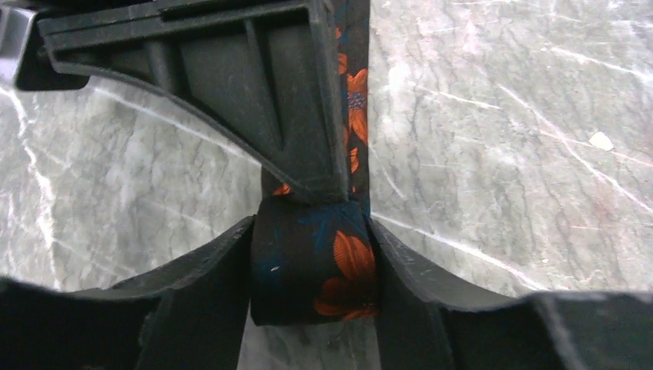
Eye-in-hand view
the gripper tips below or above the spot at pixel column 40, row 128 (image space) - Below.
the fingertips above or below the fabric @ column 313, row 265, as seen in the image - Above.
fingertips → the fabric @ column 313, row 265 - 3.9 cm.
